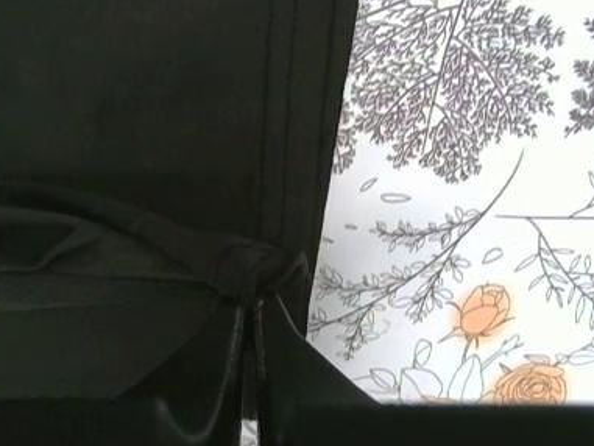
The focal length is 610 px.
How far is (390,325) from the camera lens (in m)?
0.206

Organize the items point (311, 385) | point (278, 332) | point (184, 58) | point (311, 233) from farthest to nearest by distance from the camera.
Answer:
point (311, 233), point (184, 58), point (278, 332), point (311, 385)

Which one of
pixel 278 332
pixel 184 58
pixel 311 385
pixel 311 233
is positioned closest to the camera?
pixel 311 385

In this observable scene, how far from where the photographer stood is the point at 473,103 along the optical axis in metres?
0.184

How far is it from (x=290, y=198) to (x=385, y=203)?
0.097ft

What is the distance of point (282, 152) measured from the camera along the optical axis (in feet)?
0.596

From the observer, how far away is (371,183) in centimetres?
18.8

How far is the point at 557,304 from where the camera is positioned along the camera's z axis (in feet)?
0.690

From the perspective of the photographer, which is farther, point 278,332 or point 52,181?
point 52,181

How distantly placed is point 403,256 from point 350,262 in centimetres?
1.7

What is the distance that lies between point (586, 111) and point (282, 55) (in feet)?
0.307

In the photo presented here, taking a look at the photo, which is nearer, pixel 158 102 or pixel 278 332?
pixel 278 332

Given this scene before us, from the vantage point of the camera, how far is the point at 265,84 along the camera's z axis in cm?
17.4

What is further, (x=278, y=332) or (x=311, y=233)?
(x=311, y=233)

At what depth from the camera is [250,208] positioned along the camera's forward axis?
18.7cm

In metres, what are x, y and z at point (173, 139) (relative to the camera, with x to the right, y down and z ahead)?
(-0.036, -0.024, 0.177)

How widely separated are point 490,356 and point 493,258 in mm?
37

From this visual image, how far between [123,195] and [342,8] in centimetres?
8.3

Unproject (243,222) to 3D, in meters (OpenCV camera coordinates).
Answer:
(-0.016, 0.000, 0.188)

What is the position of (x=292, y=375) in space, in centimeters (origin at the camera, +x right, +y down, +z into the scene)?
(-0.1, 2.2, 9.0)

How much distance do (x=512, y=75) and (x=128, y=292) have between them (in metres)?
0.131

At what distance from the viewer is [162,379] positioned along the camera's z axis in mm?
87

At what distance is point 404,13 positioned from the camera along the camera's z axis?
173 millimetres
